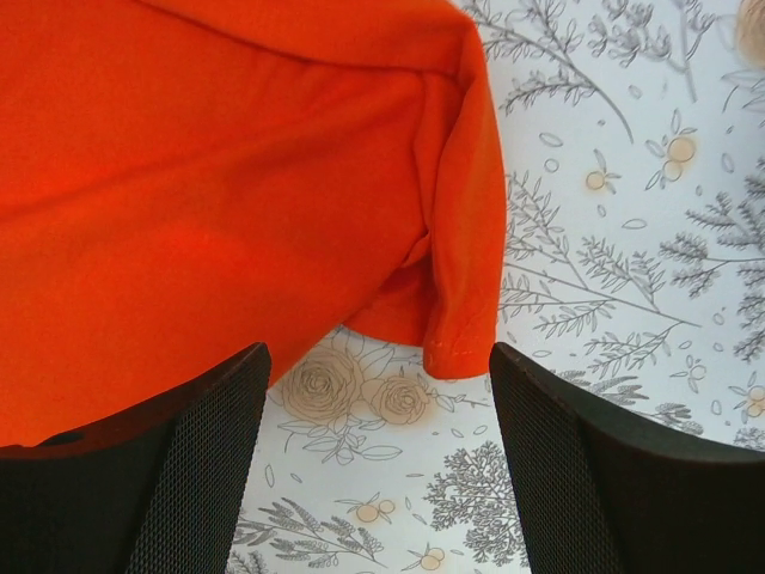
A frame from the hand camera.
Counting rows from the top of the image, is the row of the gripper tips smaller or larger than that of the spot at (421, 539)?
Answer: Smaller
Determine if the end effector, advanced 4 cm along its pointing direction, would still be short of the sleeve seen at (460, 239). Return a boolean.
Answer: True
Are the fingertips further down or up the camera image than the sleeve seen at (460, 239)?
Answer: Down
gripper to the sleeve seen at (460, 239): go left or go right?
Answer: right
